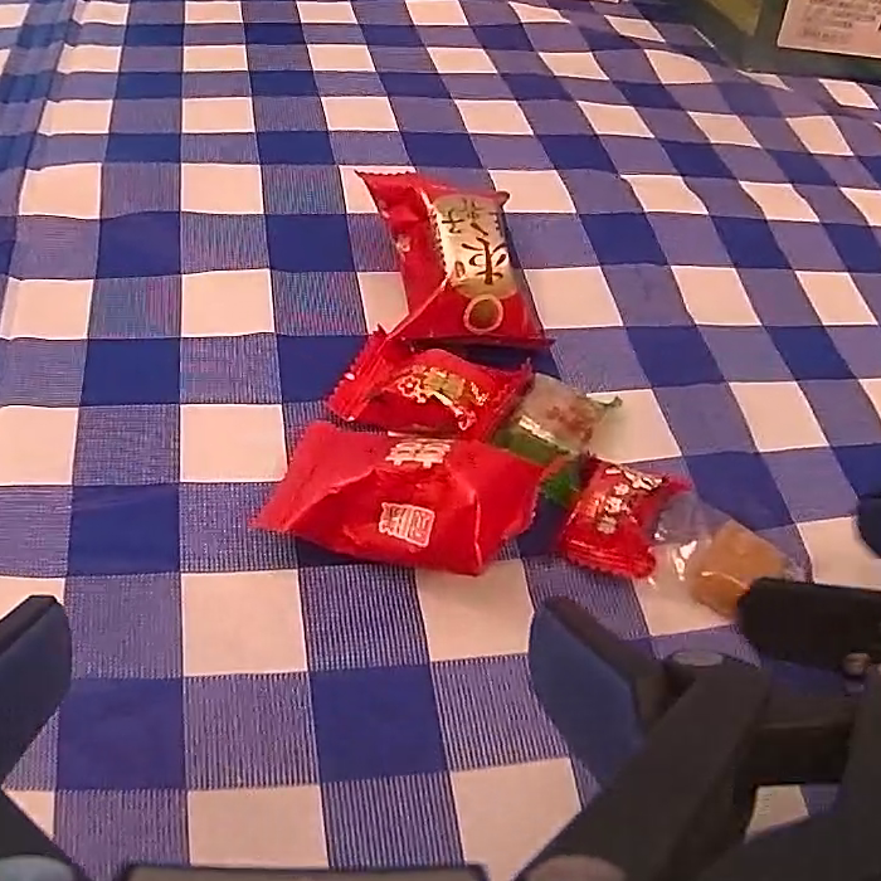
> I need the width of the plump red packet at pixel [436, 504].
3 cm.
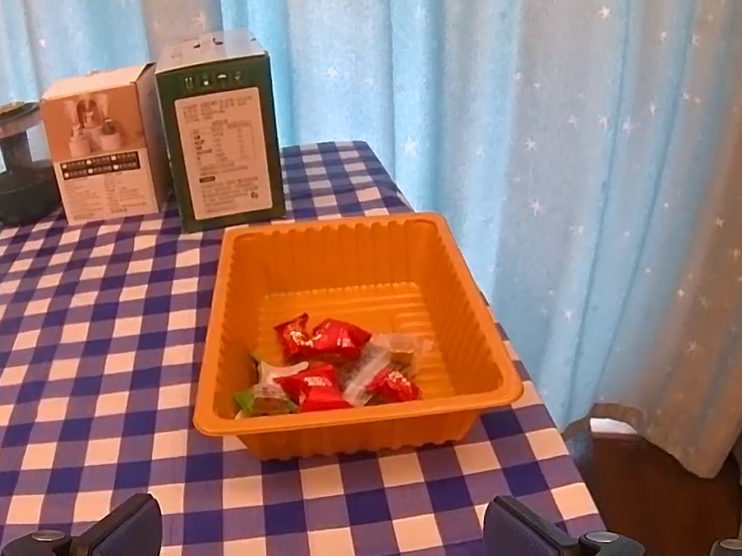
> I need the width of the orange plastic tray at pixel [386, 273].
22 cm.
